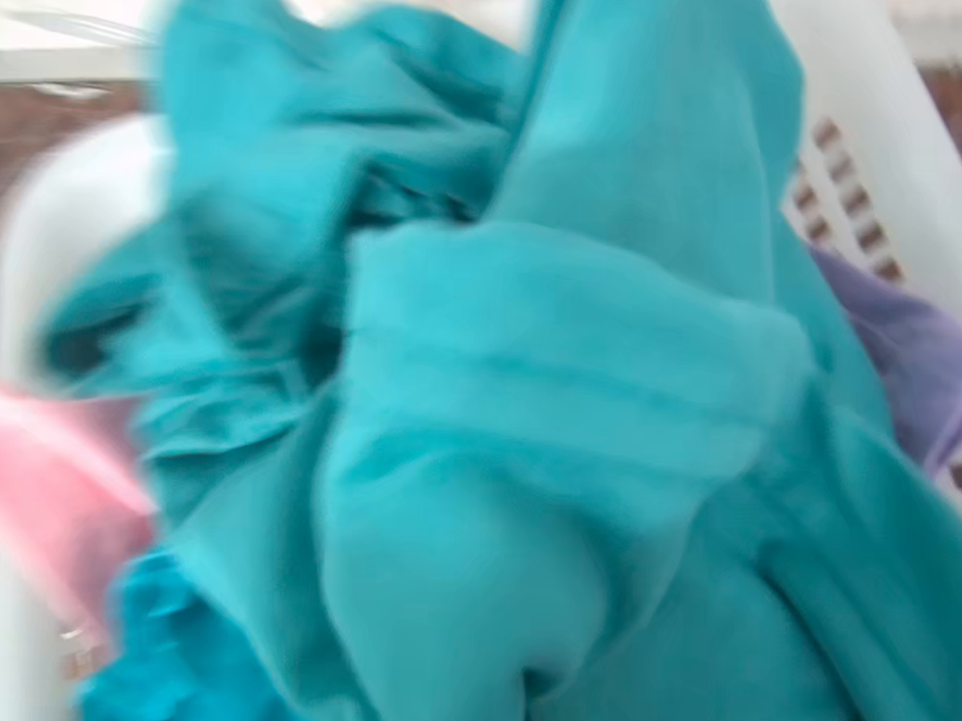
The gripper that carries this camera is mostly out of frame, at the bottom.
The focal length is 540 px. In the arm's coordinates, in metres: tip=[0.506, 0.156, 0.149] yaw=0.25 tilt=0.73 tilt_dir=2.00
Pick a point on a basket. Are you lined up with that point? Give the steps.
Basket: pixel (885, 200)
Going straight down, the gripper lands at: (507, 606)
Gap right in the picture ≈ 0.123 m
Gap up in the picture ≈ 0.118 m
Picture right, in the arm's axes = (cos(yaw), sin(yaw)) = (cos(0.25), sin(0.25)) = (0.969, 0.247)
Picture up, in the arm's axes = (-sin(yaw), cos(yaw)) = (-0.247, 0.969)
Move = gap right * picture right + gap up * picture up = 0.123 * (0.969, 0.247) + 0.118 * (-0.247, 0.969) = (0.090, 0.145) m
Target = tip + move = (0.506, 0.156) + (0.090, 0.145) = (0.596, 0.301) m
Length of the move = sqrt(0.090^2 + 0.145^2) = 0.171 m
Lined up (within 0.02 m)? 0.171 >= 0.02, so no
